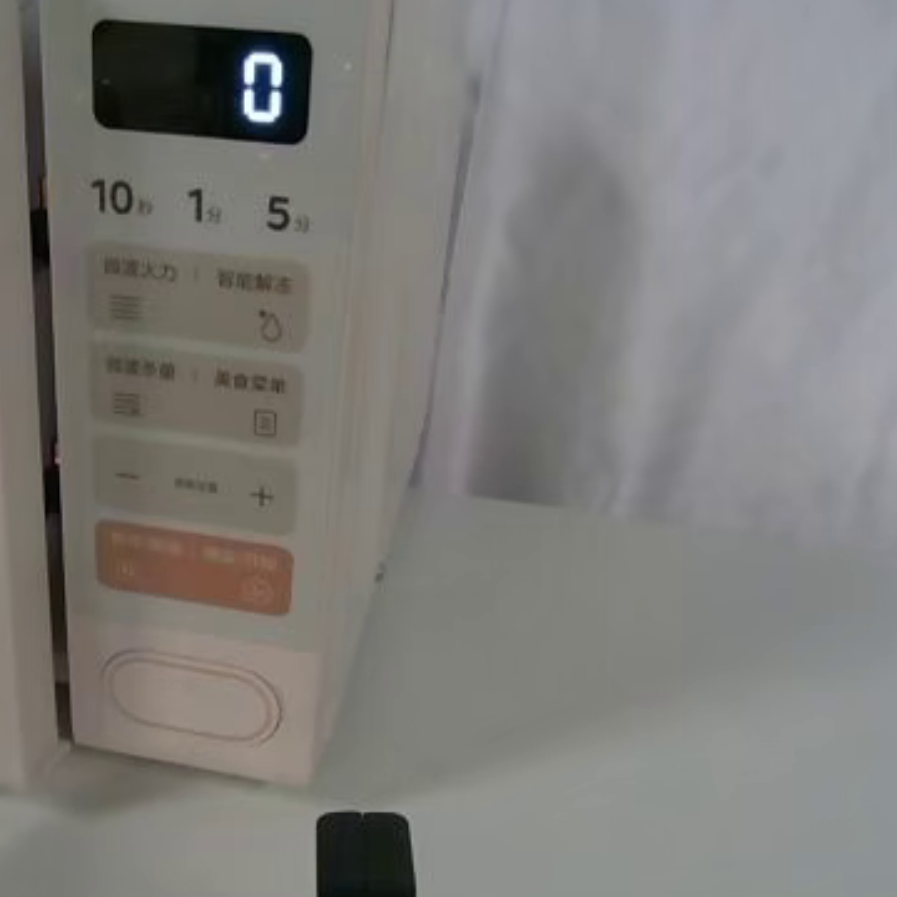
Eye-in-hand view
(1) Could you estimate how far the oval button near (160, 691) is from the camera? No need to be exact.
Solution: Roughly 307 millimeters
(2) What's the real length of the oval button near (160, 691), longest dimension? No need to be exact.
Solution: Roughly 56 millimeters
